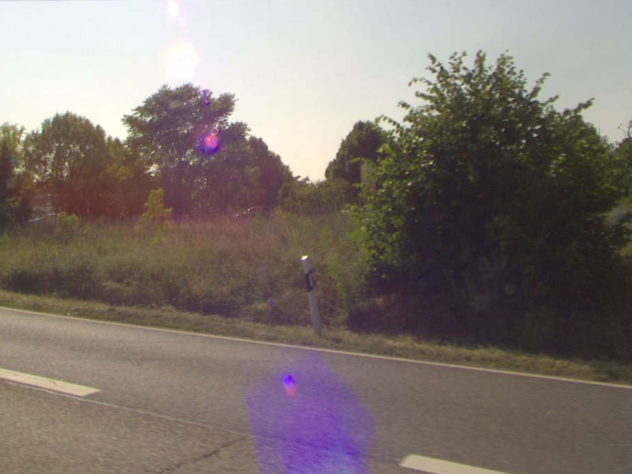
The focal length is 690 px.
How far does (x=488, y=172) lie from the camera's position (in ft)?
35.0

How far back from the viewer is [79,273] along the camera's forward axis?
1451 cm

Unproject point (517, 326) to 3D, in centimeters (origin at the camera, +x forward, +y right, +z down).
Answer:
(1013, 281, 121)

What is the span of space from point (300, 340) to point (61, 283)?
776 centimetres

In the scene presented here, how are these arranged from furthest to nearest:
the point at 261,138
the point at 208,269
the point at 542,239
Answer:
the point at 261,138, the point at 208,269, the point at 542,239

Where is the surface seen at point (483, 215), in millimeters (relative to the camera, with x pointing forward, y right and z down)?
(10694, 2492, -322)

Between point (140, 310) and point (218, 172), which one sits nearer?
point (140, 310)

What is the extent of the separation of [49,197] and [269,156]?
32612 mm

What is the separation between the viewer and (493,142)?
33.6ft

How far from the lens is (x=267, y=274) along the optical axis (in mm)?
12556

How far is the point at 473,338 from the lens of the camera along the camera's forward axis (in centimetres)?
1013

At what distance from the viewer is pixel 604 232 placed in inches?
391

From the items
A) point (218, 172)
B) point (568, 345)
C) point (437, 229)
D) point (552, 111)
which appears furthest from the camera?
point (218, 172)

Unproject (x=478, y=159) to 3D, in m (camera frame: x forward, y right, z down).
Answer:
(11.20, 2.55, -1.19)

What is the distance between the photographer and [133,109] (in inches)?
1868

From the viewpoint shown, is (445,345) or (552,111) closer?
(445,345)

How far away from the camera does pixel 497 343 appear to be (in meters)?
9.90

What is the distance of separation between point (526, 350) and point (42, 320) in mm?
6959

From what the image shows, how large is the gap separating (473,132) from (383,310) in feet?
10.0

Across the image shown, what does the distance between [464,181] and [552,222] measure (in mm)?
1302

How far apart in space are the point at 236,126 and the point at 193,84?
4.31 metres

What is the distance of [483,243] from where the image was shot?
36.1ft

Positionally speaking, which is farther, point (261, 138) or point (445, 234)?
point (261, 138)
